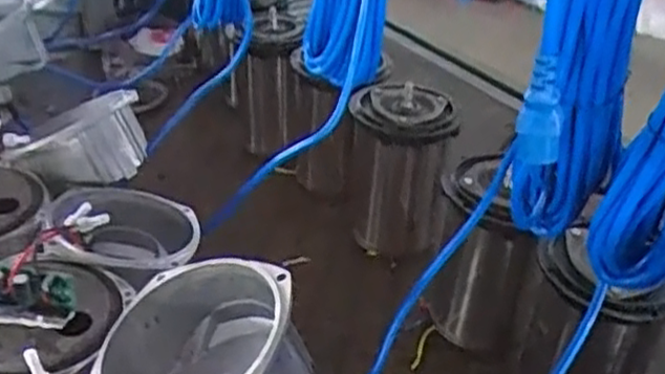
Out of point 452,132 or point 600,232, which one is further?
point 452,132

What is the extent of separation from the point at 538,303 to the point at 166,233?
0.404 metres

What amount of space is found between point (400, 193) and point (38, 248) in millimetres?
498

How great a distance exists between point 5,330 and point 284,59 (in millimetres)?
699

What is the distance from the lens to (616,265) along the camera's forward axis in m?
0.514

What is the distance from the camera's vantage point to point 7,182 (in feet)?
2.406

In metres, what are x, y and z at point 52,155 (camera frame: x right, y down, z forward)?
(-0.265, -0.030, 0.704)

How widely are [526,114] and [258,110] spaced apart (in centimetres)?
98.2

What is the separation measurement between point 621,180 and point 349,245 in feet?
2.079

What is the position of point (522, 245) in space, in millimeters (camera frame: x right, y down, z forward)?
(207, 64, 801)

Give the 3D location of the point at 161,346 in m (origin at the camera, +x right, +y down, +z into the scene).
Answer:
(-0.126, 0.117, 0.543)

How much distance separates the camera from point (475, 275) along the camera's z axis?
2.803ft

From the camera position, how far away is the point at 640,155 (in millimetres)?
454

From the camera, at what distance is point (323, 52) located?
70.3 centimetres

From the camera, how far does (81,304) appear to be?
0.563 meters

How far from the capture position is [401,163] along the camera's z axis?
0.954m

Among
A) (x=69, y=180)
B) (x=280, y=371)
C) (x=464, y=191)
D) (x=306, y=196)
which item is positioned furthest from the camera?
(x=306, y=196)

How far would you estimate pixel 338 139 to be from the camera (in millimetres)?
1150

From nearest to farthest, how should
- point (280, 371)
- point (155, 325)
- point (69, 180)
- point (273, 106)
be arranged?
point (280, 371) < point (155, 325) < point (69, 180) < point (273, 106)

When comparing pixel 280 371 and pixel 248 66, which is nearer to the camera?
pixel 280 371

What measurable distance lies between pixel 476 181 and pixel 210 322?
0.370 meters

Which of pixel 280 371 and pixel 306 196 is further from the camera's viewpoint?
pixel 306 196

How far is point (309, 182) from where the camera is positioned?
3.845 ft
